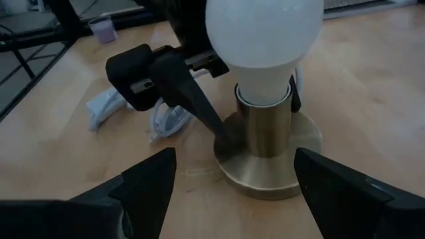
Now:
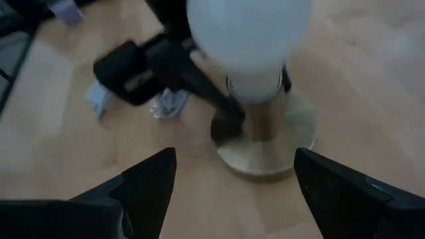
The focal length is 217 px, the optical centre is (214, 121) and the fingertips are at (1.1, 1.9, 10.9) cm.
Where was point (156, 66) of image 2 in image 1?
[156, 77]
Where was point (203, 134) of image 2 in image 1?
[202, 162]
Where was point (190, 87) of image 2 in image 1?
[187, 103]
